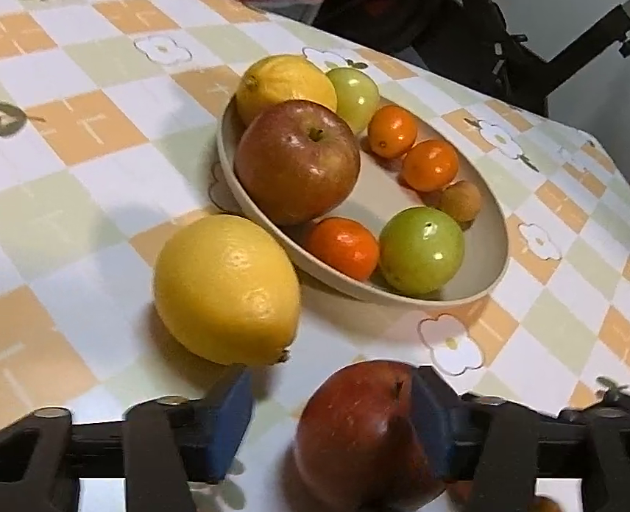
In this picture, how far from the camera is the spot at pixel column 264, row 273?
8.2 in, roughly.
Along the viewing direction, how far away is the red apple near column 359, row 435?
About 6.2 in.
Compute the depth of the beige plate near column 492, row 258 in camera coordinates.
13.2 in.
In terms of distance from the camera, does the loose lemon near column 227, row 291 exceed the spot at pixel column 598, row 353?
No.
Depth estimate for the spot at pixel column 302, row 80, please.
Roughly 11.8 in.
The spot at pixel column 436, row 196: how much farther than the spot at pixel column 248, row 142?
Something like 4.6 in.
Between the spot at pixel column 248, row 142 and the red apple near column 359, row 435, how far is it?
Looks like 6.1 in.
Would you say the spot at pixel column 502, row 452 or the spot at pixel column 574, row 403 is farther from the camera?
The spot at pixel column 574, row 403 is further.
